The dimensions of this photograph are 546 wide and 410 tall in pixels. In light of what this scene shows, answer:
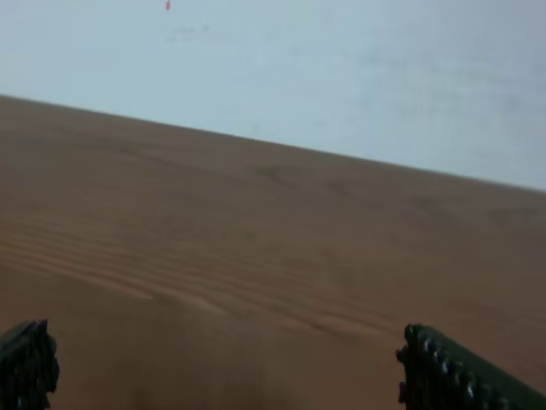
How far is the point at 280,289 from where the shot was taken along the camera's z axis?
13.96 inches

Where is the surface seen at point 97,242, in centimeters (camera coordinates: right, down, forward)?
(-15.9, 3.4, 36.2)

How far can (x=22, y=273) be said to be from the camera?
12.38 inches

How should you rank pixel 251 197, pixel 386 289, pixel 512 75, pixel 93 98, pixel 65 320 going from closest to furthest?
pixel 65 320 → pixel 386 289 → pixel 251 197 → pixel 512 75 → pixel 93 98

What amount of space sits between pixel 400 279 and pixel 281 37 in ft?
1.12

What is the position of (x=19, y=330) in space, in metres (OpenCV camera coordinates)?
(-0.052, 0.026, 0.080)

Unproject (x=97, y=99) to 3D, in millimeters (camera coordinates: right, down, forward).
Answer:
(-265, -158, 599)

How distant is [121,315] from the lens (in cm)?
30.0

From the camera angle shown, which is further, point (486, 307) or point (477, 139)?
point (477, 139)

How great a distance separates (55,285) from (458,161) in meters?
0.55

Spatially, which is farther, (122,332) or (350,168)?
(350,168)

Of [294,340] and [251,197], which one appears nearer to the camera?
[294,340]

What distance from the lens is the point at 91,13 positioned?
0.54 meters

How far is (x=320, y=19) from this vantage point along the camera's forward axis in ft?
1.75

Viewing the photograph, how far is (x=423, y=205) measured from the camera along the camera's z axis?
20.82 inches

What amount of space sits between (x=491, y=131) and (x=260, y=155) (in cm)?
32.2

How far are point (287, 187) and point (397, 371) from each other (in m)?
0.26

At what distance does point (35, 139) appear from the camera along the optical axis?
505 millimetres

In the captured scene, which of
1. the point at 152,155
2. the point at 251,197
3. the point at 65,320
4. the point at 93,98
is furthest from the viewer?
the point at 93,98

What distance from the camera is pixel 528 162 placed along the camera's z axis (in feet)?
2.02

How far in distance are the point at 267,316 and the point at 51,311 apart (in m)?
0.16

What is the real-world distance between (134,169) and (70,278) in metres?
0.19

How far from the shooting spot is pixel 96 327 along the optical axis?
0.937ft
